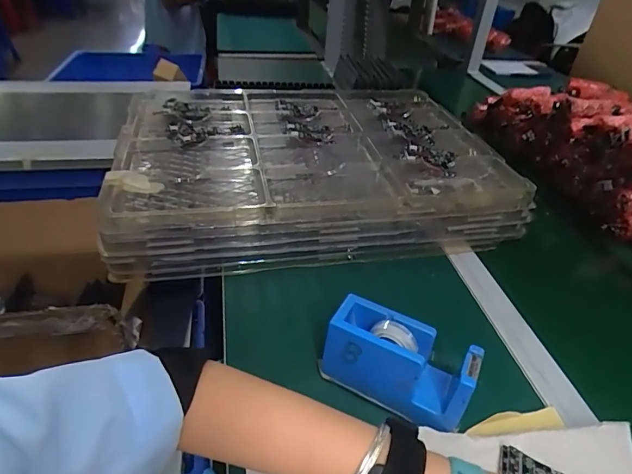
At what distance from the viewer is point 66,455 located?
0.680 feet

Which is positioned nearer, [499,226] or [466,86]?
[499,226]

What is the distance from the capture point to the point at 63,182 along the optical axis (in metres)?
0.770

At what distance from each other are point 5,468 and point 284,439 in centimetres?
13.9

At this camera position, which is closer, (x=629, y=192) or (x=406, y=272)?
(x=406, y=272)

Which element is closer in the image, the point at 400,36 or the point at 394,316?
the point at 394,316

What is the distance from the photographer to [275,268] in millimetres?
530

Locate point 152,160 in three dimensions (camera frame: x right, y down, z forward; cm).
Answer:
(-23.2, -10.9, 59.6)

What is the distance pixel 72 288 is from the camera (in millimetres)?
773

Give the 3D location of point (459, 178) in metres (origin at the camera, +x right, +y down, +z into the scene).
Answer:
(0.208, -0.084, 0.608)

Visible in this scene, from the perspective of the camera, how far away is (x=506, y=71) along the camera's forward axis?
1.304 m

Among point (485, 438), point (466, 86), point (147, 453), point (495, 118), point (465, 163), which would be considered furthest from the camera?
point (466, 86)

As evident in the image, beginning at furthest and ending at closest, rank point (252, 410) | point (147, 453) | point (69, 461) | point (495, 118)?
point (495, 118)
point (252, 410)
point (147, 453)
point (69, 461)

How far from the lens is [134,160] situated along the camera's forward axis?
0.587 m

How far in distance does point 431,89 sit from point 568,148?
854 millimetres

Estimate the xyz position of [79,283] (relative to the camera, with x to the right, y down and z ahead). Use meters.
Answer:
(-0.431, 0.085, 0.768)

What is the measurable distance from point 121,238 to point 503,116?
78.6 centimetres

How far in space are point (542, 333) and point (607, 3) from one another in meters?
1.365

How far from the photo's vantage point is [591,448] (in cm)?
35.8

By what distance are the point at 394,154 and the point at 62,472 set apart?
560 millimetres

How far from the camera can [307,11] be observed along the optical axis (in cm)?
153.1

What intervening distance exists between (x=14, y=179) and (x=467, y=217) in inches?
30.23

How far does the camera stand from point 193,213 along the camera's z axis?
0.475 m
